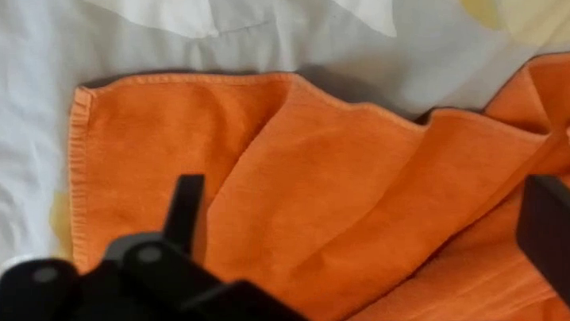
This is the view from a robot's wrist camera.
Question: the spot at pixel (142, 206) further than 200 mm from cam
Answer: Yes

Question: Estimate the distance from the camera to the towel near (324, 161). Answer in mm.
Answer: 465 mm

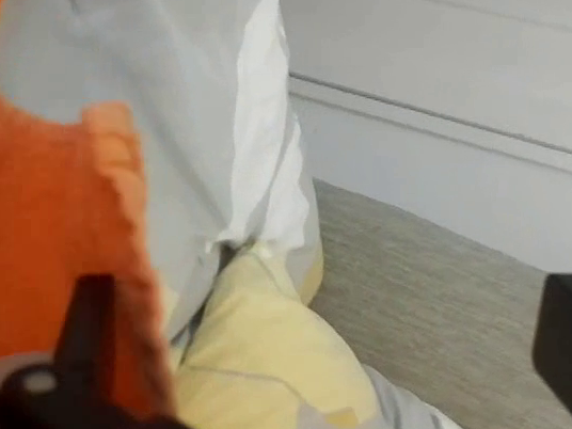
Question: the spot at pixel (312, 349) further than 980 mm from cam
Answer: No

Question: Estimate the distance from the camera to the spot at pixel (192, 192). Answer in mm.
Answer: 457 mm

